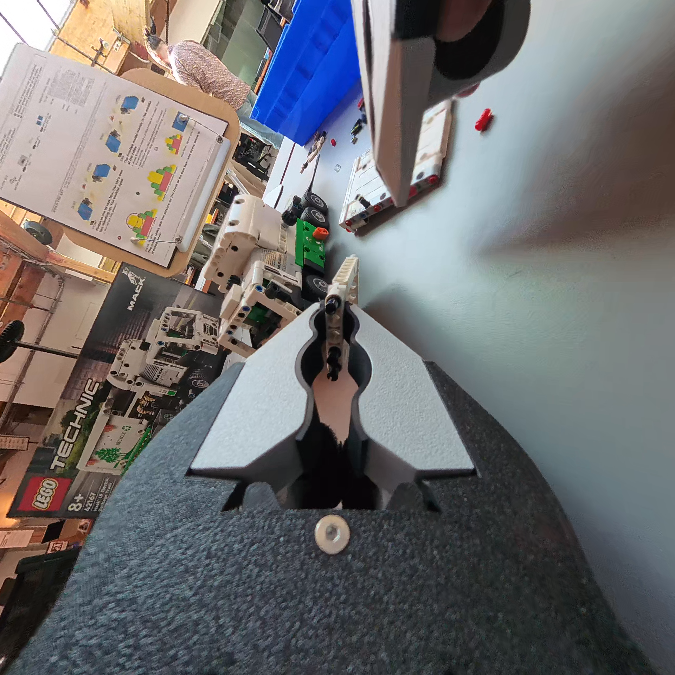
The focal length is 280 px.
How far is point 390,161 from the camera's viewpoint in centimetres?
13.1

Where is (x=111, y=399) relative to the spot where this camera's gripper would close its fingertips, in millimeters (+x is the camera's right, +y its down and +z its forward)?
(-324, 103, 254)

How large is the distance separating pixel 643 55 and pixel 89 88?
77.5cm

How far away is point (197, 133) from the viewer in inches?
20.00

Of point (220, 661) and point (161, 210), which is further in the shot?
point (161, 210)

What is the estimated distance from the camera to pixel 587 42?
0.426 feet

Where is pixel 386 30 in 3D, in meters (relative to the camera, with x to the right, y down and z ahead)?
(0.017, -0.104, 0.096)

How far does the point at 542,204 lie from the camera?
0.123 m

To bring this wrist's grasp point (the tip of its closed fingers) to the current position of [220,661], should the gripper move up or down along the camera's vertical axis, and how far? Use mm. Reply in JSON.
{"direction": "down", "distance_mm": 57}

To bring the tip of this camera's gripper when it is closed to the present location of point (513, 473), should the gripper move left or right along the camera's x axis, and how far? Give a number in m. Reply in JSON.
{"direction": "right", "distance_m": 0.040}

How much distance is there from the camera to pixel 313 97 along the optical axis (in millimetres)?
439

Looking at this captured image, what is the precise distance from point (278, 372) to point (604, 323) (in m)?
0.108

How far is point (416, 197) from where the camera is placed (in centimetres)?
19.9

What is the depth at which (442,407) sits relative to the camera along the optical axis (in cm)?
8.0

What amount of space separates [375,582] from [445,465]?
0.029m

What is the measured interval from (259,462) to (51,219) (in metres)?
0.708

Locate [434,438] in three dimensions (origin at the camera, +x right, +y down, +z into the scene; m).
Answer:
(0.024, 0.025, 0.071)

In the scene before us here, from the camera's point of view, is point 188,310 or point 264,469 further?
point 188,310

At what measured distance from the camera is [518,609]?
0.042 meters

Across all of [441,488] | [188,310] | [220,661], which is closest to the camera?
[220,661]

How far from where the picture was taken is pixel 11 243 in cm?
405.3

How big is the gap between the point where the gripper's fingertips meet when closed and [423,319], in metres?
0.048

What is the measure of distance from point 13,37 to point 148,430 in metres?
8.286

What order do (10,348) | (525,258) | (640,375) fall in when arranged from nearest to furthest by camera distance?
(640,375)
(525,258)
(10,348)

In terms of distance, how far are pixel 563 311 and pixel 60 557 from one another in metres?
1.626

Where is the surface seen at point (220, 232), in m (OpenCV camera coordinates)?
(-0.099, -0.089, 0.241)

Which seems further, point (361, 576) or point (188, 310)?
point (188, 310)
